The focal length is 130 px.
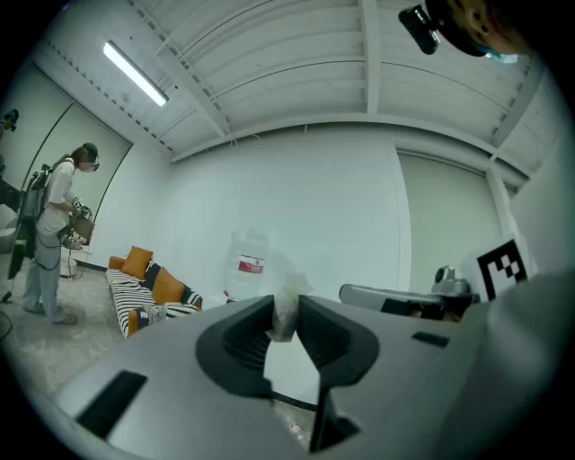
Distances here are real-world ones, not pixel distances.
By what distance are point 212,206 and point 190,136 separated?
1604mm

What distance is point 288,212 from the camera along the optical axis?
114.0 cm

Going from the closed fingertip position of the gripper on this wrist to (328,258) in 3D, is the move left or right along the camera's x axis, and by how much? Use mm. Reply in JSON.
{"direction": "right", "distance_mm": 285}

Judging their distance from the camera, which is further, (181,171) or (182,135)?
(181,171)

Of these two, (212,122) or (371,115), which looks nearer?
(371,115)

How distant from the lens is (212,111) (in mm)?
1294

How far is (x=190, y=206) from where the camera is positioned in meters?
1.631

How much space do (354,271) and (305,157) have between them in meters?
1.149

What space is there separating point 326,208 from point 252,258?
67.8 centimetres

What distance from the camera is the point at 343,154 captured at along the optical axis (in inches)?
46.26

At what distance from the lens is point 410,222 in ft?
2.711

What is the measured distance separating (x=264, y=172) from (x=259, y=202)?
0.368 metres

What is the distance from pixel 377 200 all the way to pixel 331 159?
0.592 metres

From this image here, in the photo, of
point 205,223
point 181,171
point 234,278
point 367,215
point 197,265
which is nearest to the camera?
point 234,278

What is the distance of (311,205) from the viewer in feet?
3.616

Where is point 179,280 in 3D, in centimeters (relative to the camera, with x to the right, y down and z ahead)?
(-125.8, 59.4, 128.6)

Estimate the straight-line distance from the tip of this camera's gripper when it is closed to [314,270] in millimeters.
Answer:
873

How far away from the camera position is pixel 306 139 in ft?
4.498

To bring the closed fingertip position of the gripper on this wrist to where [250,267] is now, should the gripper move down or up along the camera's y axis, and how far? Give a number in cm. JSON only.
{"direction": "down", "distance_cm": 17.5}

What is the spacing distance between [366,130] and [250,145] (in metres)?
1.452

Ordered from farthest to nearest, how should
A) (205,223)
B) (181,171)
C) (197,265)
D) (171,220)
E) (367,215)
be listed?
1. (181,171)
2. (171,220)
3. (205,223)
4. (197,265)
5. (367,215)

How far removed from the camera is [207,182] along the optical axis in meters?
1.662

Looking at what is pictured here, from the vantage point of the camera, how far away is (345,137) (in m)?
1.231

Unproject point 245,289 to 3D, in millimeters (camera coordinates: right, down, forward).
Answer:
(-254, 368, 777)

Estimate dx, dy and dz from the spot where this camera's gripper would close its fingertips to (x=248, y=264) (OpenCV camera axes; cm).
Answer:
(-24.4, 15.8, 68.8)

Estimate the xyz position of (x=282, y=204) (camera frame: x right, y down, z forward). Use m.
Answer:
(-0.040, -0.227, 1.186)

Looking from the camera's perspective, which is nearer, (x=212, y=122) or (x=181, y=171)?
(x=212, y=122)
